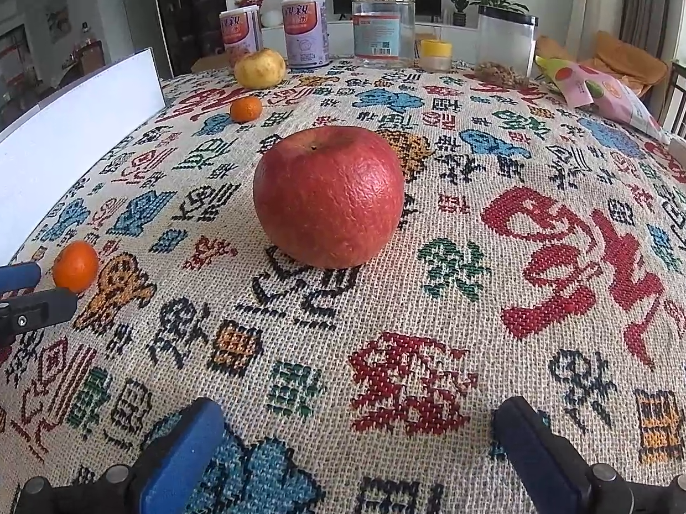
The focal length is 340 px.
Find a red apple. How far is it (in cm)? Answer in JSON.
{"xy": [329, 187], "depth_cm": 11.4}
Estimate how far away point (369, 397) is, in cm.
11.5
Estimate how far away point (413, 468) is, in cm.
10.0
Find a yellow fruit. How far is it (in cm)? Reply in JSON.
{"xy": [261, 70], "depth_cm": 32.5}
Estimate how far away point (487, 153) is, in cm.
22.5
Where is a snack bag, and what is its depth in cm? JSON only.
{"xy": [584, 87], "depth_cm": 29.0}
